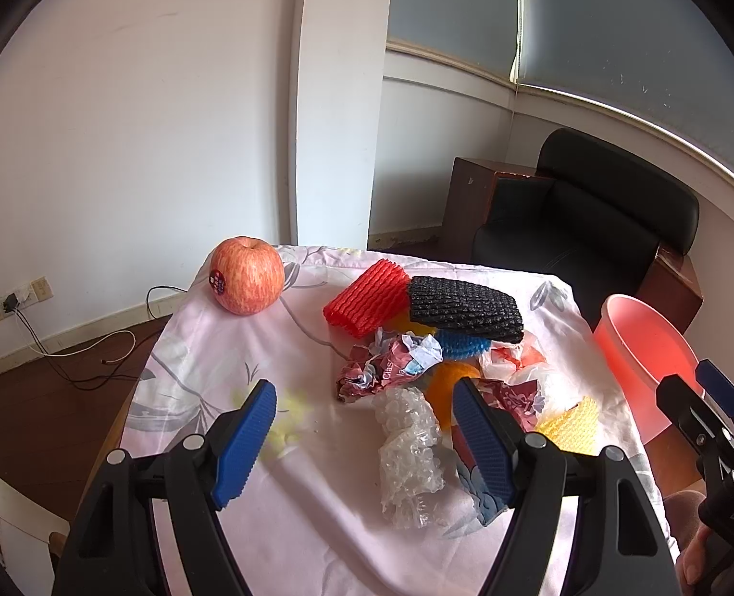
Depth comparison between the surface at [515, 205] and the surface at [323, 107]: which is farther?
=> surface at [515, 205]
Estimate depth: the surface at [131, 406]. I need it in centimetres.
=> 18
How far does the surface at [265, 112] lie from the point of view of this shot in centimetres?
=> 75
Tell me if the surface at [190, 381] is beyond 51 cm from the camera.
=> No.
